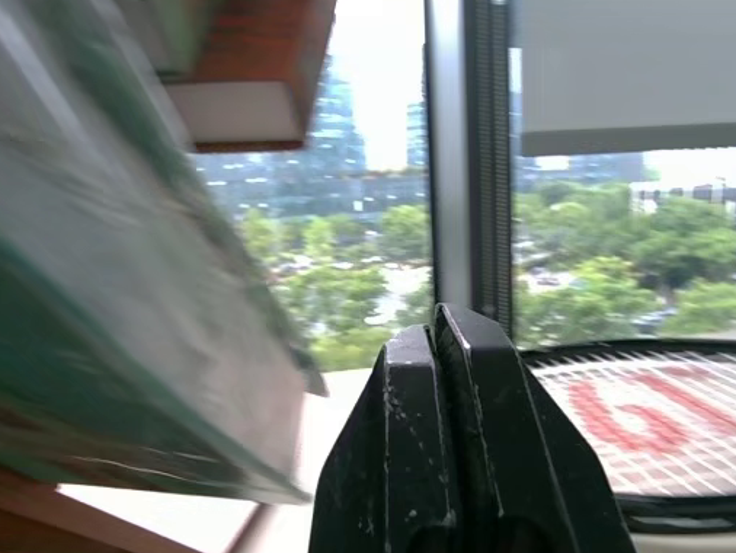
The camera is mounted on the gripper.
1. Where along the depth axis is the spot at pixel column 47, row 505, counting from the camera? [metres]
0.17 metres
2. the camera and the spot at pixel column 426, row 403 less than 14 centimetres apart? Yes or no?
Yes
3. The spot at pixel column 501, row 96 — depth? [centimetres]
65 centimetres
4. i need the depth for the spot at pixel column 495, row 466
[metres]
0.06 metres
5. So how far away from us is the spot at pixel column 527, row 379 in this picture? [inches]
3 inches
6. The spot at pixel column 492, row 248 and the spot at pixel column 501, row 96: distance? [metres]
0.19 metres
